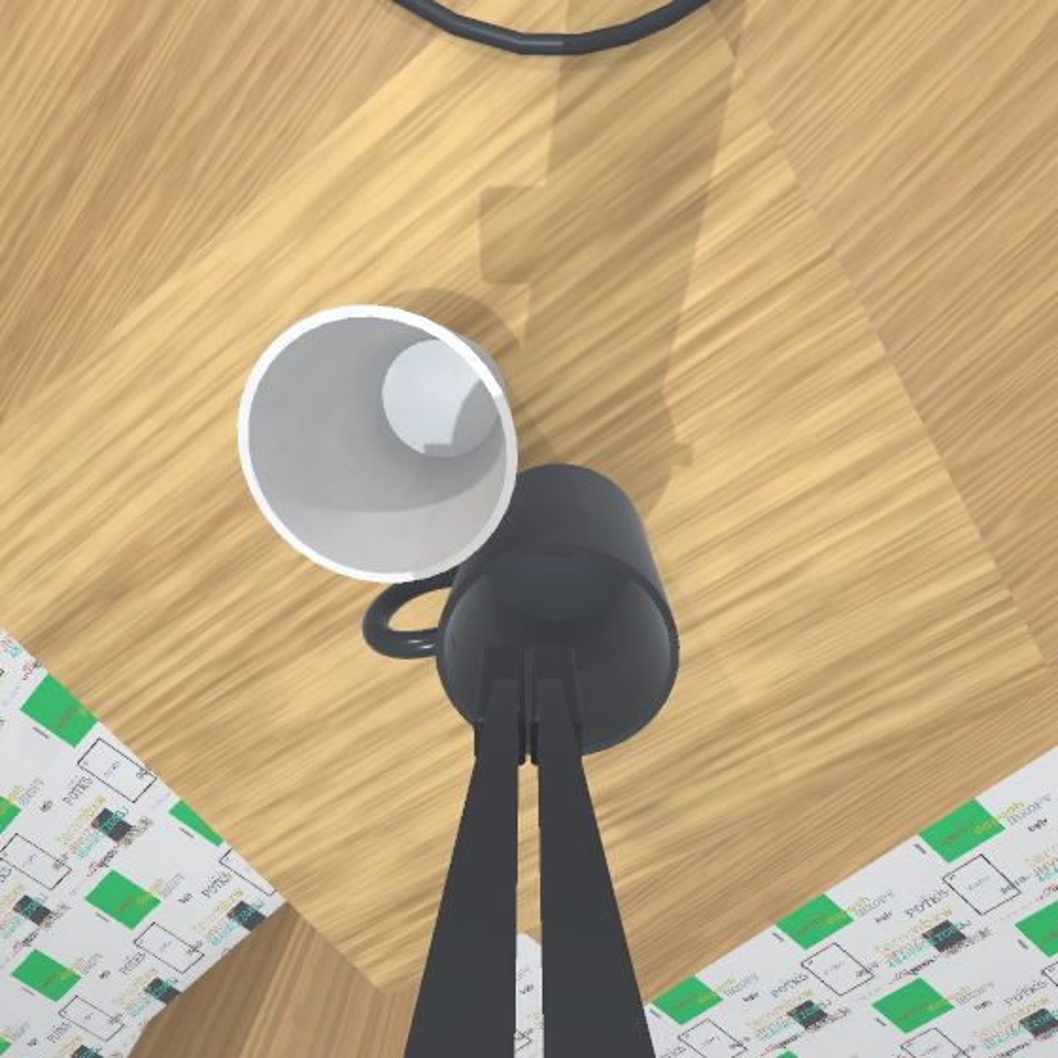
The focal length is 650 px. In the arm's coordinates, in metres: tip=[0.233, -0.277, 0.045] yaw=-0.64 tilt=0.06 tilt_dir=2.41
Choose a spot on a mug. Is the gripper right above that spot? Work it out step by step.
Mug: pixel (552, 603)
Spot straight below the gripper: (539, 546)
Gap right in the image ≈ 0.003 m
Gap up in the image ≈ -0.066 m
Image right, in the arm's axes = (cos(yaw), sin(yaw)) = (cos(-0.64), sin(-0.64)) = (0.802, -0.597)
Image up, in the arm's axes = (-sin(yaw), cos(yaw)) = (0.597, 0.802)
Move = gap right * image right + gap up * image up = 0.003 * (0.802, -0.597) + (-0.066) * (0.597, 0.802) = (-0.037, -0.055) m
Target = tip + move = (0.233, -0.277) + (-0.037, -0.055) = (0.196, -0.332) m
Distance to move = sqrt((-0.037)^2 + (-0.055)^2) = 0.066 m
Lined up (within 0.02 m)? 0.066 >= 0.02, so no
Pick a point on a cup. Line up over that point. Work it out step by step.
Cup: pixel (378, 443)
Spot straight below the gripper: (539, 546)
Gap right in the image ≈ -0.068 m
Gap up in the image ≈ 0.014 m
Image right, in the arm's axes = (cos(yaw), sin(yaw)) = (cos(-0.64), sin(-0.64)) = (0.802, -0.597)
Image up, in the arm's axes = (-sin(yaw), cos(yaw)) = (0.597, 0.802)
Move = gap right * image right + gap up * image up = -0.068 * (0.802, -0.597) + 0.014 * (0.597, 0.802) = (-0.046, 0.052) m
Target = tip + move = (0.233, -0.277) + (-0.046, 0.052) = (0.187, -0.225) m
Distance to move = sqrt((-0.046)^2 + 0.052^2) = 0.069 m
Already lined up (within 0.02 m)? 0.069 >= 0.02, so no
